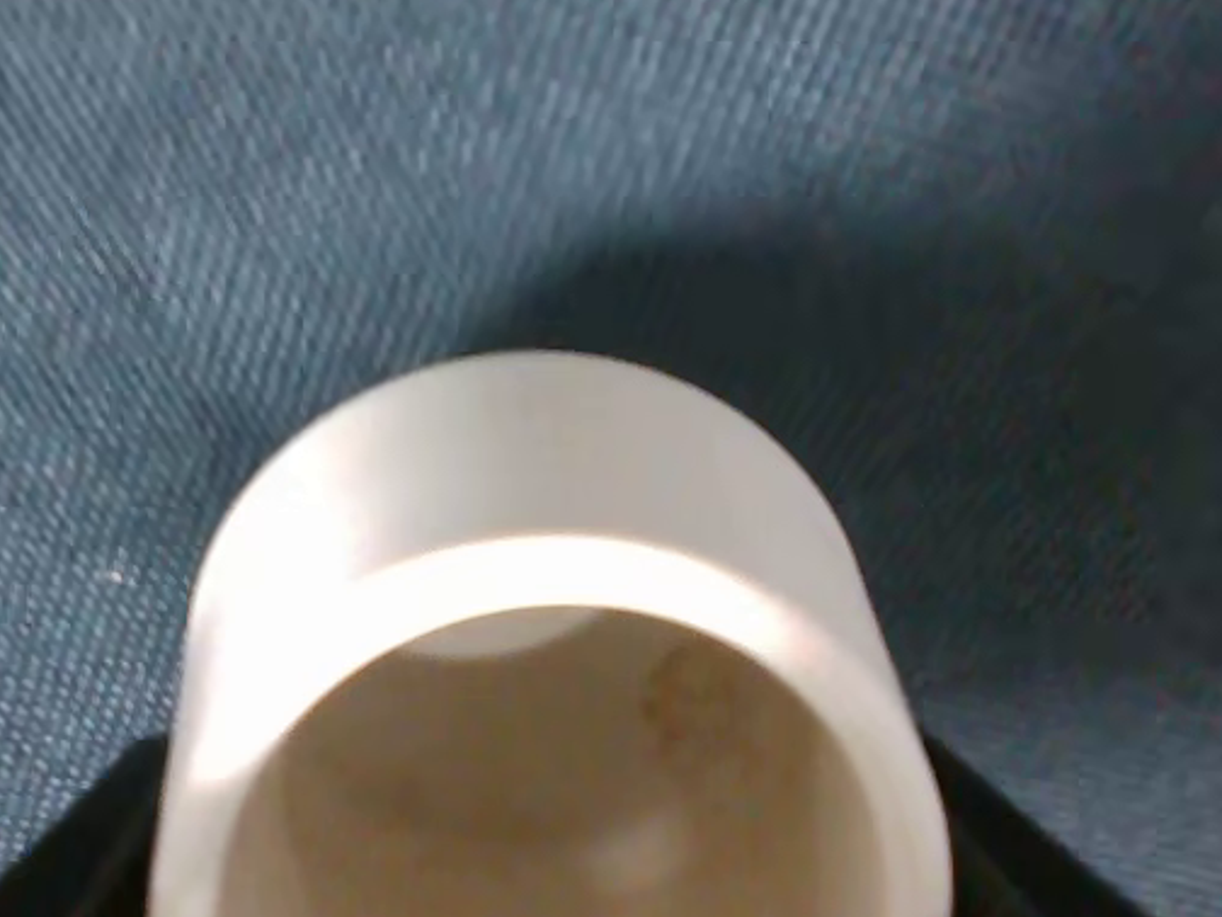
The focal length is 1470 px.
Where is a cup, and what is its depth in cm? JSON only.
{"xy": [546, 765], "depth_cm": 12.6}
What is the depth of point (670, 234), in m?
0.141
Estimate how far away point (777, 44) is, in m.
0.133
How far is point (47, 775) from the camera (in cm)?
17.1
